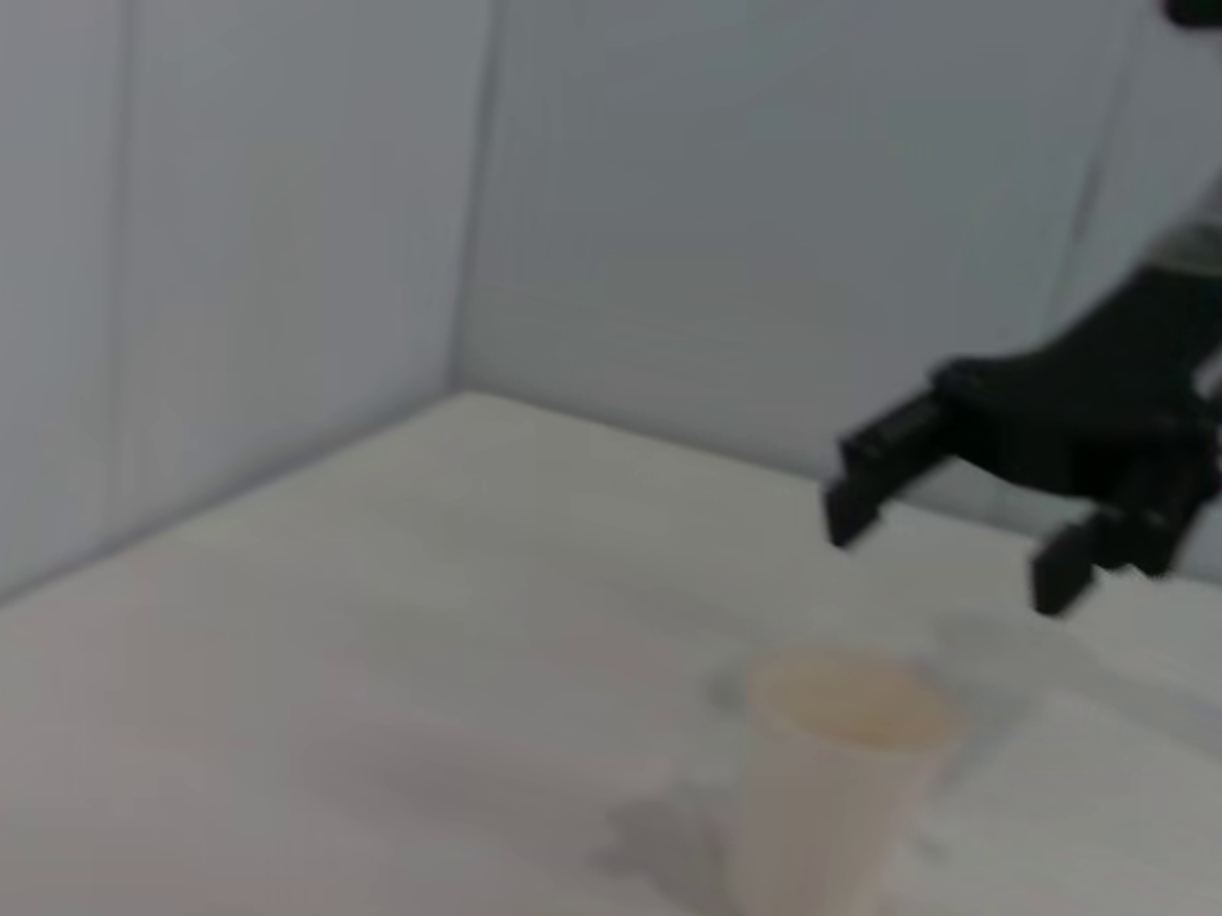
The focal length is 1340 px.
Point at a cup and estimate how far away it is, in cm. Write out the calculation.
Position in the image: (837, 793)
Endpoints: (737, 779), (918, 816)
Apparent size = √((918 - 737)² + (816 - 779)²) = 185 px
Actual size ≈ 5.9 cm
Depth = focal length · actual size / apparent size = 1340 · 5.9 / 185 = 42.7 cm
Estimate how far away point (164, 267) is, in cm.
61.2
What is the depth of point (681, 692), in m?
0.599
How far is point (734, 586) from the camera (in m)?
0.718
